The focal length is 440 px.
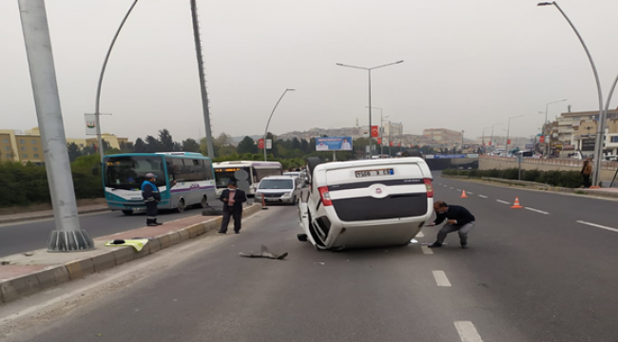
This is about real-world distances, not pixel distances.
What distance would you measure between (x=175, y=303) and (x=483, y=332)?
3426 millimetres

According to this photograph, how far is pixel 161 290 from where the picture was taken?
6023 mm

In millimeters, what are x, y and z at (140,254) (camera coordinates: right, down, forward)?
(-3363, 1658, 8844)

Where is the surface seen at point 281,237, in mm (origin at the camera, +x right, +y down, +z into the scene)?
(-674, 1666, 11031)

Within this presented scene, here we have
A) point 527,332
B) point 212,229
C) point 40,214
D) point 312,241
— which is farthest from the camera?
point 40,214

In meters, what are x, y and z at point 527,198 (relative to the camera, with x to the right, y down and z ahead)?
(11.01, 1.37, 22.39)

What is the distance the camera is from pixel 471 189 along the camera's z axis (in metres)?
34.7

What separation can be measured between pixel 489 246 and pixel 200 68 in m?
19.9

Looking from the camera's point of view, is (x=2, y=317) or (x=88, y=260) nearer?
(x=2, y=317)

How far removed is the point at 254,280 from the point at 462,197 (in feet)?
65.7

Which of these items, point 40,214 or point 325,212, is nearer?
point 325,212

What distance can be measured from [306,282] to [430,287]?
1.65 m

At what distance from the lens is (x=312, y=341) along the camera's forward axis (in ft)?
12.9

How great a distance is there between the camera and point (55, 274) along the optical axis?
6.47 metres

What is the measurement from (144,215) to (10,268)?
43.5ft

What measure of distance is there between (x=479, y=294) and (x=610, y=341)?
165cm

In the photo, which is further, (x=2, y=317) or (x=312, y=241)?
(x=312, y=241)

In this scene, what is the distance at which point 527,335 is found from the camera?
394 cm

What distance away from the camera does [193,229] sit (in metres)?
12.1

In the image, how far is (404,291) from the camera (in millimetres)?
5512

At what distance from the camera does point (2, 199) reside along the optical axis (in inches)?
791

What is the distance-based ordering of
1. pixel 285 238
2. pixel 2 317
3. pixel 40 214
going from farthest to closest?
pixel 40 214, pixel 285 238, pixel 2 317

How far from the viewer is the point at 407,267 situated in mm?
6859
